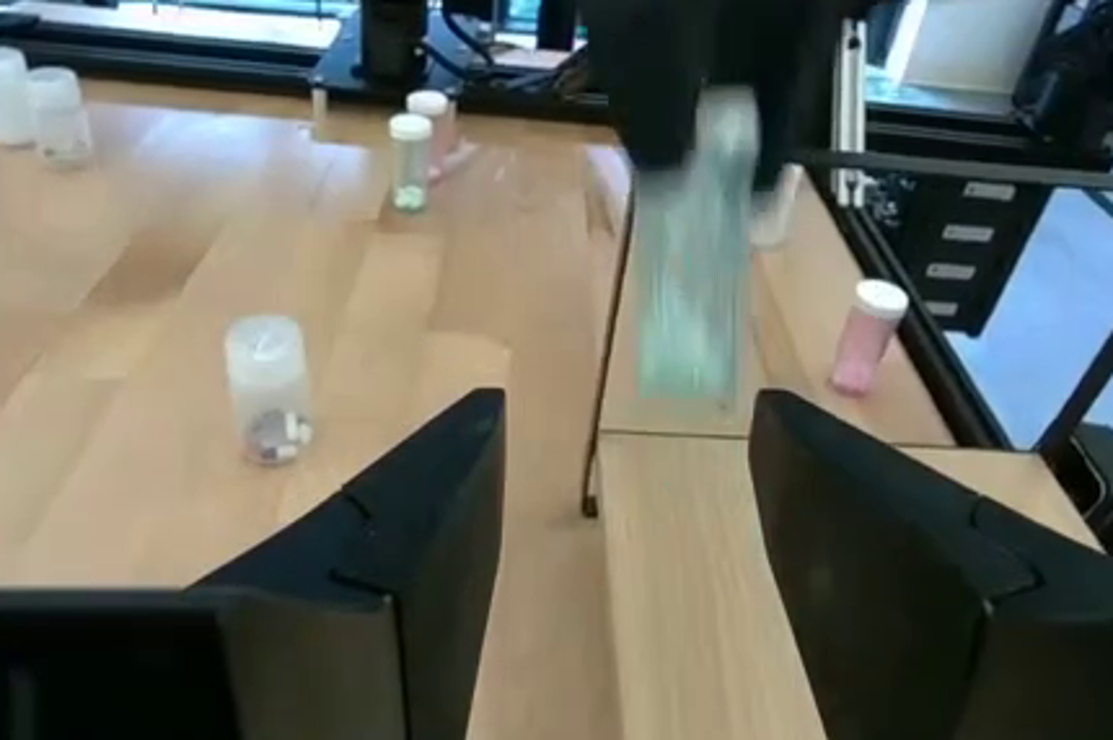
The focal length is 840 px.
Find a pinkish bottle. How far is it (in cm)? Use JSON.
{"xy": [883, 298], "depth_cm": 43.5}
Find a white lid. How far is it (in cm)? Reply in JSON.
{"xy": [410, 128], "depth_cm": 55.0}
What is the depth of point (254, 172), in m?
0.60
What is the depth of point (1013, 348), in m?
1.92
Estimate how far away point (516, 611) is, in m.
0.33
